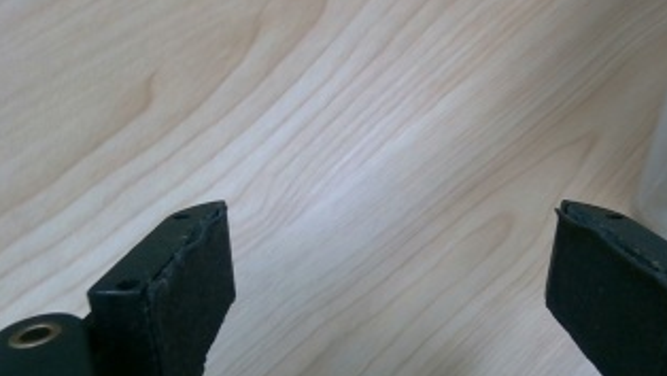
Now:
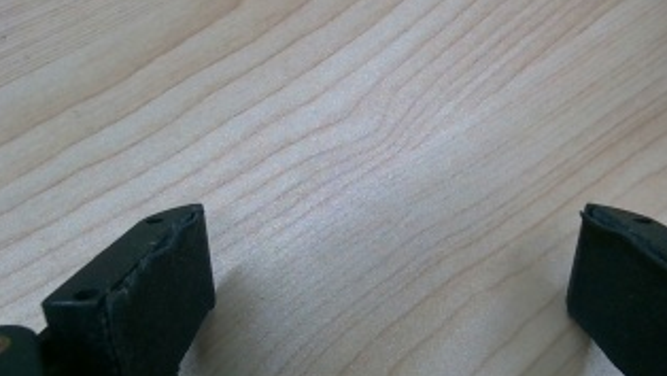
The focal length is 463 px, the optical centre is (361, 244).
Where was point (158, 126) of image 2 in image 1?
[83, 220]
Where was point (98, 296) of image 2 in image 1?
on the gripper
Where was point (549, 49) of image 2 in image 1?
[401, 128]
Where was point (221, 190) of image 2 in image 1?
hidden
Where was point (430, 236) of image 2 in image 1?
[301, 296]
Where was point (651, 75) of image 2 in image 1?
[481, 145]
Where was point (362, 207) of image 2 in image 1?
[248, 276]
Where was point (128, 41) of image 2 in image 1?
[55, 146]
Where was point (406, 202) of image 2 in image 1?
[283, 269]
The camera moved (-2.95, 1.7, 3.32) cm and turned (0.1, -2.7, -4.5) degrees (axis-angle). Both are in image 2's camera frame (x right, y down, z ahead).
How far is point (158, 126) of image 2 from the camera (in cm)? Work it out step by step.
Same point in image 1: (83, 220)
Lens distortion: small
Without the rotation = (83, 220) rotated by (-0.1, 2.7, 4.5) degrees = (115, 201)
Disparity in y = 201 - 126 = 75 px
Pixels from centre = 201 - 244 = -43 px
Depth = (focal length * move down - pixels from centre * move ahead) / disparity = (463 * 1.7 - (-43) * 3.32) / 75 = (787.1 - (-142.76)) / 75 = 929.86 / 75 = 12.4 cm
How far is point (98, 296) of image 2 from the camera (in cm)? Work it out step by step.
Same point in image 1: it moves with the camera, so can't triangulate
Estimated depth: about 6.3 cm
